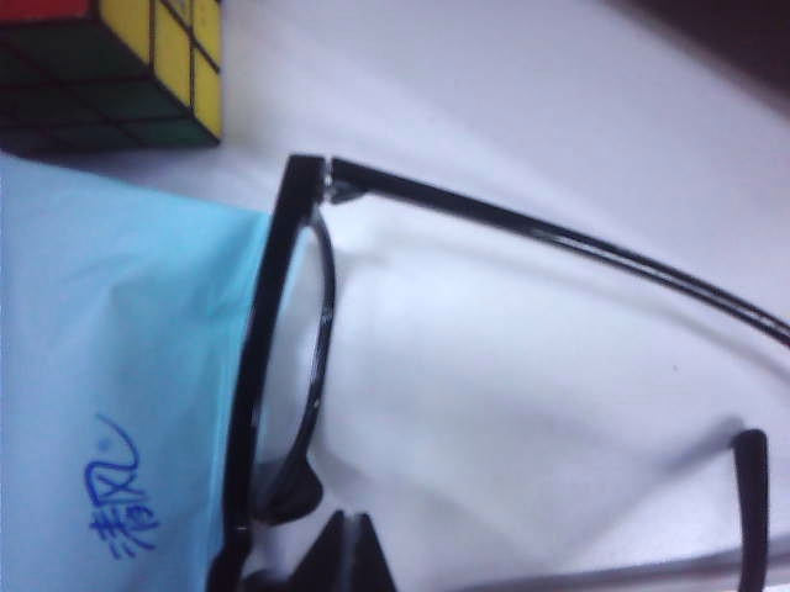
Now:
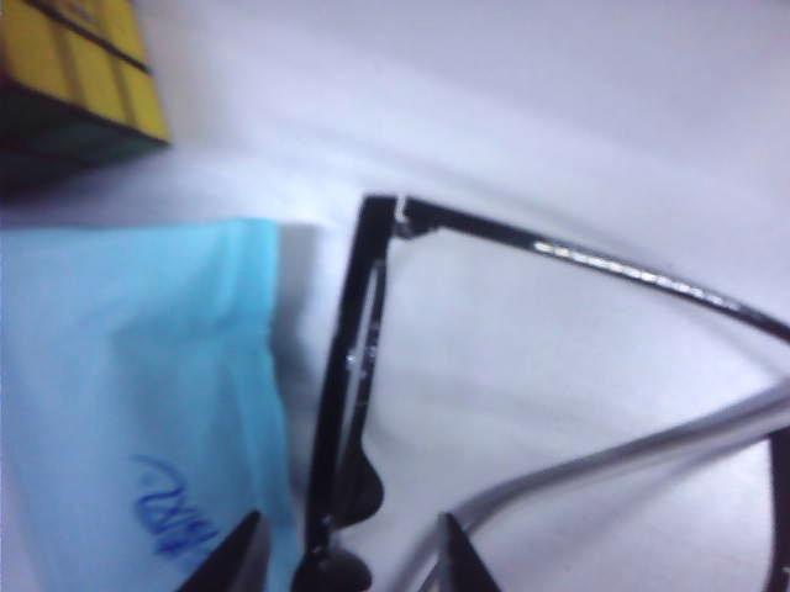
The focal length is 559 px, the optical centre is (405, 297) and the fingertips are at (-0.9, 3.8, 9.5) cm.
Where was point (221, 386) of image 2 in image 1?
[205, 374]
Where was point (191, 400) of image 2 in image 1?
[172, 377]
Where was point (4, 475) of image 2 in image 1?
out of view
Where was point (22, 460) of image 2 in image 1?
out of view
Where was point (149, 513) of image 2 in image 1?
[96, 482]
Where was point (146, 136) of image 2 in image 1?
[200, 123]
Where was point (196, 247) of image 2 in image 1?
[216, 225]
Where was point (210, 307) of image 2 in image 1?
[218, 292]
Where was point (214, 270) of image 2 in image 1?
[229, 256]
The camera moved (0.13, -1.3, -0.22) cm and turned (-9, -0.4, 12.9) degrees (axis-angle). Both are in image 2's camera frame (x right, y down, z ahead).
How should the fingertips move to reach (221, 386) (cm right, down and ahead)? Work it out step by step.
Same point in image 1: (205, 374)
Lens distortion: small
With the camera's turn undone = (205, 374) rotated by (9, 0.4, -12.9) degrees = (224, 328)
Parallax in y = 328 - 386 = -58 px
Pixels from centre = 328 - 297 = 31 px
Depth = (focal length * move down - pixels from centre * move ahead) / parallax = (559 * (-1.3) - 31 * (-0.22)) / (-58) = (-726.7 - (-6.82)) / (-58) = -719.88 / (-58) = 12.4 cm
Right of the camera = (x - centre x) * depth / focal length = (221 - 405) * 12.4 / 559 = -4.1 cm
Down from the camera = (y - centre y) * depth / focal length = (386 - 297) * 12.4 / 559 = 2.0 cm
Offset = (right, down, depth) - fingertips = (-4.1, 2.0, 12.4) - (-0.9, 3.8, 9.5) = (-3.2, -1.8, 2.9) cm
Between the fingers? no
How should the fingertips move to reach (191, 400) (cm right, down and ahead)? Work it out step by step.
Same point in image 1: (172, 377)
Lens distortion: small
With the camera's turn undone = (172, 377) rotated by (9, 0.4, -12.9) degrees = (194, 338)
Parallax in y = 338 - 400 = -62 px
Pixels from centre = 338 - 297 = 41 px
Depth = (focal length * move down - pixels from centre * move ahead) / parallax = (559 * (-1.3) - 41 * (-0.22)) / (-62) = (-726.7 - (-9.02)) / (-62) = -717.68 / (-62) = 11.6 cm
Right of the camera = (x - centre x) * depth / focal length = (191 - 405) * 11.6 / 559 = -4.4 cm
Down from the camera = (y - centre y) * depth / focal length = (400 - 297) * 11.6 / 559 = 2.1 cm
Offset = (right, down, depth) - fingertips = (-4.4, 2.1, 11.6) - (-0.9, 3.8, 9.5) = (-3.5, -1.7, 2.1) cm
Between the fingers? no
